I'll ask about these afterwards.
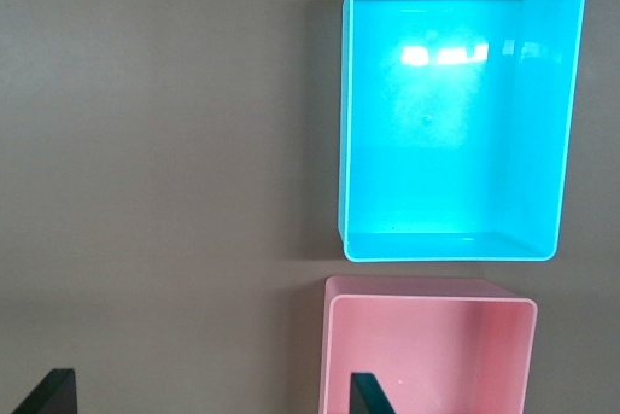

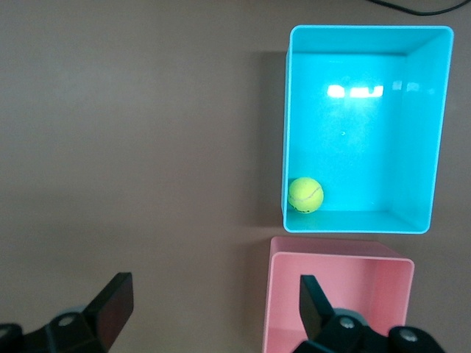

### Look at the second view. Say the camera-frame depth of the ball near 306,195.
20.0 in.

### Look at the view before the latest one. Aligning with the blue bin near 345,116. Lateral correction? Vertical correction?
5.1 in to the right, 5.0 in up.

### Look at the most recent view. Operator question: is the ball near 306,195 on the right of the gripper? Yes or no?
Yes.

